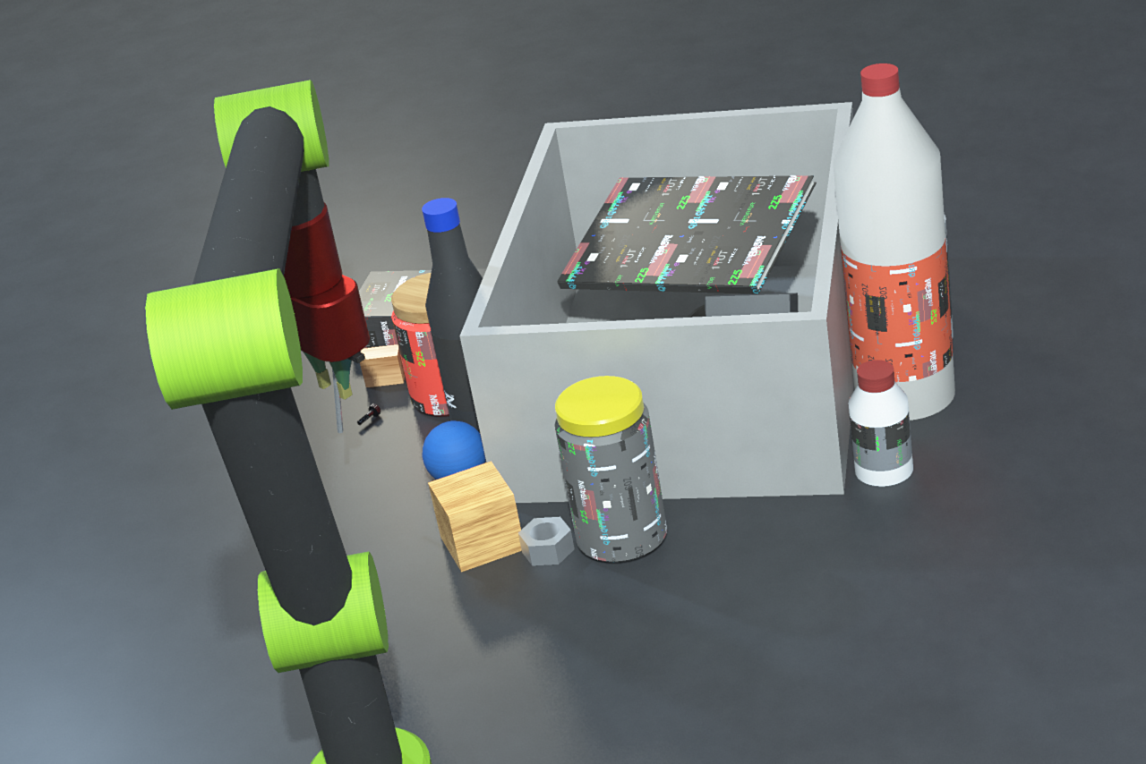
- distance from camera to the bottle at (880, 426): 1.66m.
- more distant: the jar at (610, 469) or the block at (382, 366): The block.
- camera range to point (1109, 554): 1.57m.
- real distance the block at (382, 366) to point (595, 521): 0.39m.
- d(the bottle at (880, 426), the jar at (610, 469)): 0.23m.
